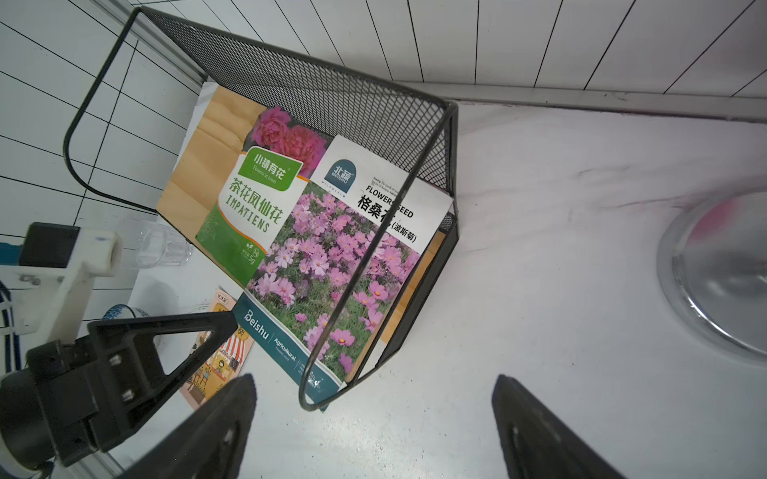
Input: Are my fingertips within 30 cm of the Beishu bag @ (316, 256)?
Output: Yes
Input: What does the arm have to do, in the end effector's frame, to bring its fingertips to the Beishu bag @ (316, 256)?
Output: 4.9 cm left, 2.1 cm down, 12.7 cm forward
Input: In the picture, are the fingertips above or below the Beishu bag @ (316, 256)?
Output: Below
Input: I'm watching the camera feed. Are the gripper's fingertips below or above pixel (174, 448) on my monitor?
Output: Above
